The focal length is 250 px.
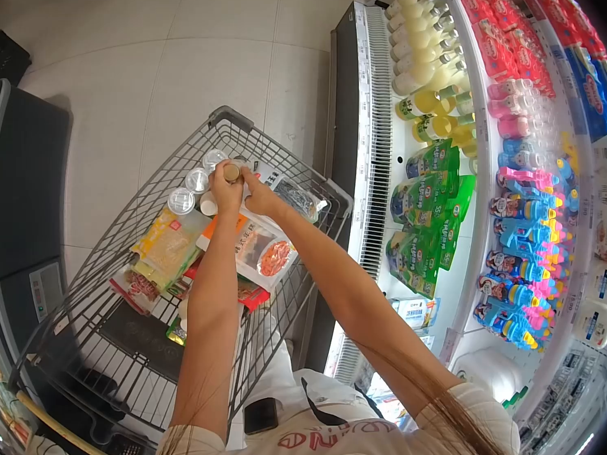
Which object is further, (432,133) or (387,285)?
(387,285)

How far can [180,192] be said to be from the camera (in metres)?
0.567

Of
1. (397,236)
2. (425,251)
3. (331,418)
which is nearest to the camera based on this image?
(331,418)

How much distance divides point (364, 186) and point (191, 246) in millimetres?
577

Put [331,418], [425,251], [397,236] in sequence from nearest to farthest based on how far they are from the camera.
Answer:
[331,418]
[425,251]
[397,236]

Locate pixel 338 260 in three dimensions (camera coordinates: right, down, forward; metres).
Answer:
(0.050, 0.045, 0.348)

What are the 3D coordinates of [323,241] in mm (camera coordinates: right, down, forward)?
(30, 21, 379)

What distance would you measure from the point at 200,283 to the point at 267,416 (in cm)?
34.4

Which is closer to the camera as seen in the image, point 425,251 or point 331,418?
point 331,418

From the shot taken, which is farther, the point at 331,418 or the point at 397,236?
the point at 397,236

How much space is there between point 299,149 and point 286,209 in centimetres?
85.9

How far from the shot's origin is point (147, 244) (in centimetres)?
55.8

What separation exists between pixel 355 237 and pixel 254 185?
0.444m

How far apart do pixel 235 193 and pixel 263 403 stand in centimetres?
48.3

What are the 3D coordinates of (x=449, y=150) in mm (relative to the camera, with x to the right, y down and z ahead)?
(469, -243, 671)

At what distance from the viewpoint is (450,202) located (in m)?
0.750

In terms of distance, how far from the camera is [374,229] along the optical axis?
33.85 inches

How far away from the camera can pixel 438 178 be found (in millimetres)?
684

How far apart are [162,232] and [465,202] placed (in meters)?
0.931

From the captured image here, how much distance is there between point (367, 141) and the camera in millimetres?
821

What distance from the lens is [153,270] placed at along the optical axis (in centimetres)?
55.9

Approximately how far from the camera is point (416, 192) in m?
0.732

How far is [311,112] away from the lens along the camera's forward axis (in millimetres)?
1209
